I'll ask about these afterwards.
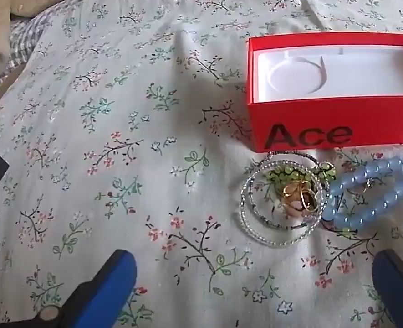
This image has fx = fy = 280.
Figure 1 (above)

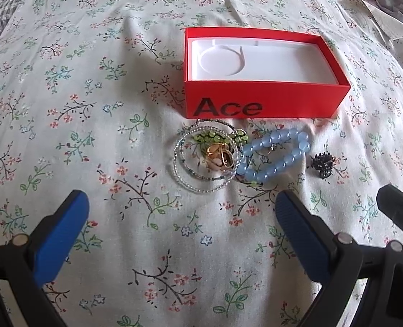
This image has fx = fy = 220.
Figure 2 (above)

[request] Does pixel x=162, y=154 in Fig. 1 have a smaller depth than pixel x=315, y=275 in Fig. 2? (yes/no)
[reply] no
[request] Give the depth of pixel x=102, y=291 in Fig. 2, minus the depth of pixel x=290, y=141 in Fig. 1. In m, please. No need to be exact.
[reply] -0.07
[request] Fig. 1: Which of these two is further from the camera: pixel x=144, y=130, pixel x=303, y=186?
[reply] pixel x=144, y=130
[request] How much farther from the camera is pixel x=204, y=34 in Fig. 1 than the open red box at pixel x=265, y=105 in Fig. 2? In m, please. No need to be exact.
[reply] 0.14
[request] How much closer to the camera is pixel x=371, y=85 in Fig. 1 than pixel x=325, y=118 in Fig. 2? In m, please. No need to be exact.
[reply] 0.04
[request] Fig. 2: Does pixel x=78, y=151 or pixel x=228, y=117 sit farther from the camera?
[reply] pixel x=228, y=117
